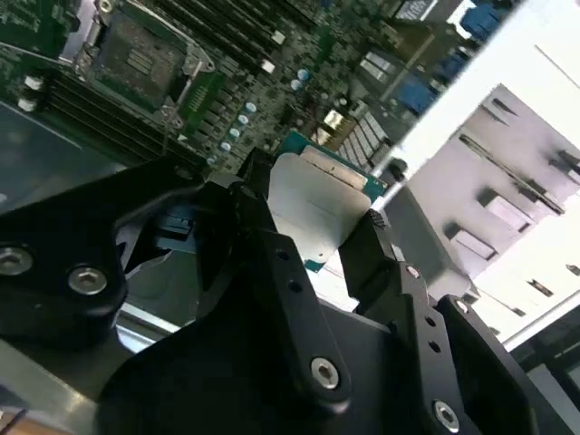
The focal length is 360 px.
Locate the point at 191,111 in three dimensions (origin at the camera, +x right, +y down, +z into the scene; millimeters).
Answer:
(-82, -88, 305)

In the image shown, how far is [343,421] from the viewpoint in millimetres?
63

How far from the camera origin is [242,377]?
0.065 meters

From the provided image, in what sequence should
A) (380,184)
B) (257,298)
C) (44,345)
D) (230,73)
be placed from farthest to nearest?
(230,73) > (380,184) > (257,298) > (44,345)

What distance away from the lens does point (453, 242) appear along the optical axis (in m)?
0.369

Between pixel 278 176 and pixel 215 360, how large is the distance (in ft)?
0.283

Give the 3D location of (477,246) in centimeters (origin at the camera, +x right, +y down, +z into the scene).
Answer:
(19.6, 3.3, 37.1)

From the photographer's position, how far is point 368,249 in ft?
0.456

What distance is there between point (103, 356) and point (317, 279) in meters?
0.363

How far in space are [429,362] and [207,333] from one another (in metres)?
0.049

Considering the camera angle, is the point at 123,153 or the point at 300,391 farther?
the point at 123,153

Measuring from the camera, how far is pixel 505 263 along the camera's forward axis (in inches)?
15.84

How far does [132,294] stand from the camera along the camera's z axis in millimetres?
222

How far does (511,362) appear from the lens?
97 millimetres

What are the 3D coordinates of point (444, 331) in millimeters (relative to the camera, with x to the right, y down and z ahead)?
(41, 31, 95)

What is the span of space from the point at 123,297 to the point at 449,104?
0.477ft

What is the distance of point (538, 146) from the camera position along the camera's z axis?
1.079ft

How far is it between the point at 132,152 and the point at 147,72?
0.074 metres

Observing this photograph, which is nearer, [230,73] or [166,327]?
[166,327]

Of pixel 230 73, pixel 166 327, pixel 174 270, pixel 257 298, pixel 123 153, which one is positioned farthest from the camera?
pixel 123 153

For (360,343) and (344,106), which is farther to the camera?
(344,106)

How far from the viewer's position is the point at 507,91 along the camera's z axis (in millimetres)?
305

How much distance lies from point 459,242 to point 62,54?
0.395 metres
